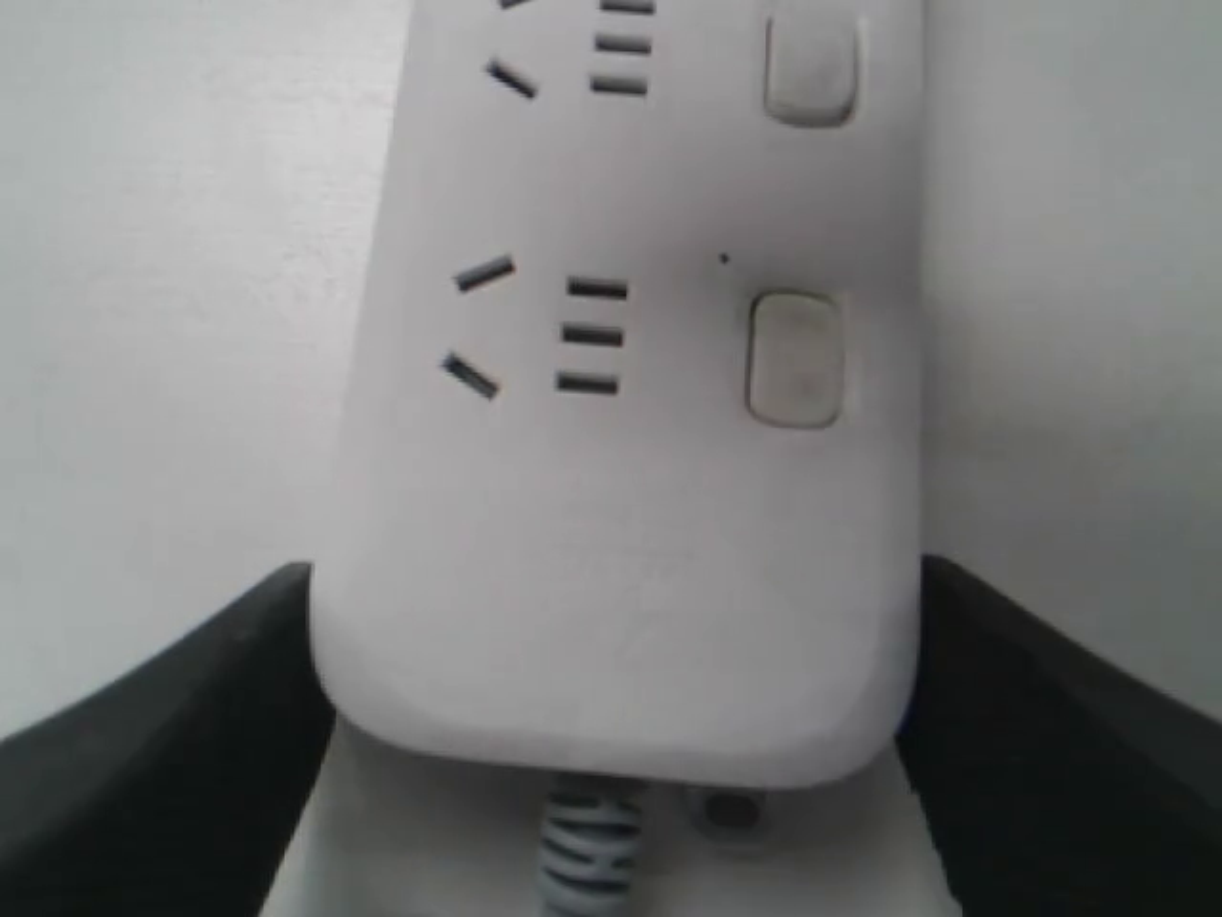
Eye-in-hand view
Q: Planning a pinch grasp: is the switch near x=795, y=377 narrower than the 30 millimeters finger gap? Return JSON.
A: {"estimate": true}
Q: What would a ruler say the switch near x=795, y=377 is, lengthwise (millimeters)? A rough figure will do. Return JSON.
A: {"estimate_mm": 16}
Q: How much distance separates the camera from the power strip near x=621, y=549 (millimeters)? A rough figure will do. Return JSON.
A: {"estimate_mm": 104}
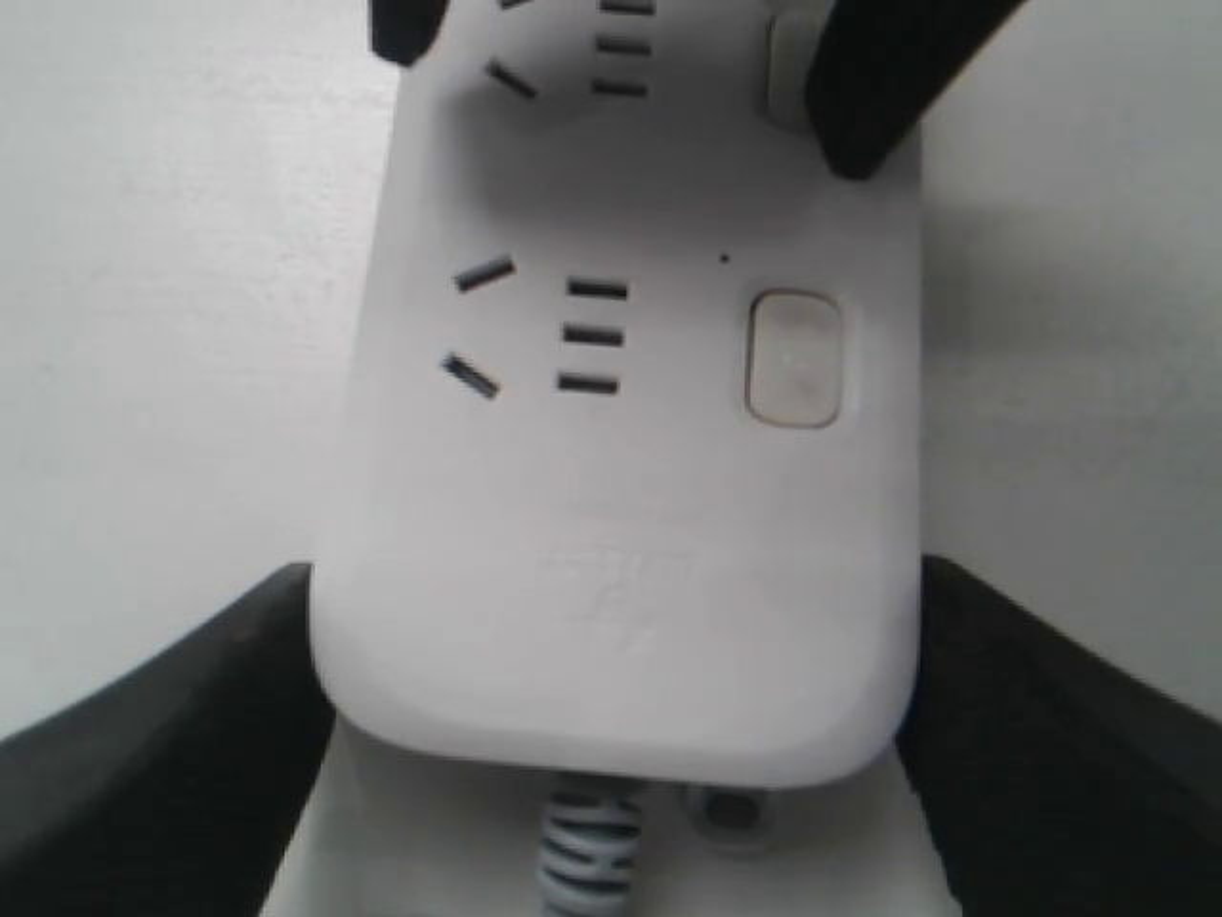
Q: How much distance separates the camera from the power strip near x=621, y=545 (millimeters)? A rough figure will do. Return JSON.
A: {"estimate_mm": 107}
